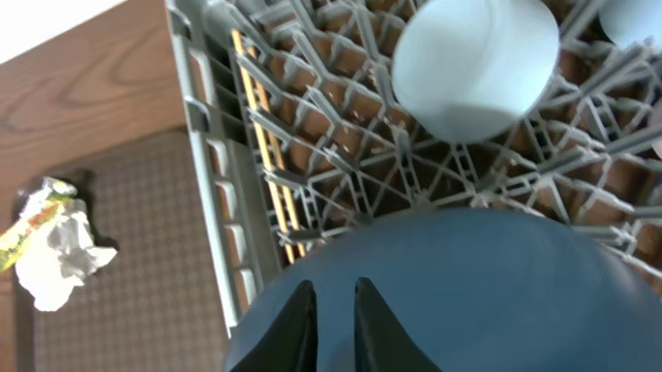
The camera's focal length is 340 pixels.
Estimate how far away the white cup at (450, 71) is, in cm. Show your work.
Actual size ~ 10.9 cm
Opposite edges: (392, 71), (552, 71)
Apparent size = 552 - 392 = 160 px
Distance from the camera = focal length * actual size / apparent size = 340 * 10.9 / 160 = 23.2 cm
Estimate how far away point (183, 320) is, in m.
0.370
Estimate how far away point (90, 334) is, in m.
0.402
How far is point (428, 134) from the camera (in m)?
0.313
